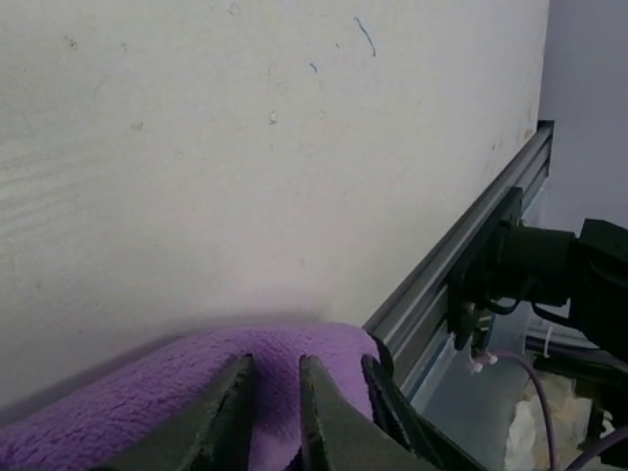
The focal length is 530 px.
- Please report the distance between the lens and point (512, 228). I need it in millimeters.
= 449
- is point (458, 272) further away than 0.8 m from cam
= No
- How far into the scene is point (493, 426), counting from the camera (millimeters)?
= 660
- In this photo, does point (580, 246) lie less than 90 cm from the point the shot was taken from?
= Yes
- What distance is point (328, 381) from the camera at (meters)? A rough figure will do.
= 0.12
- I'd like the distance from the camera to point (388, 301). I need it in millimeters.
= 293
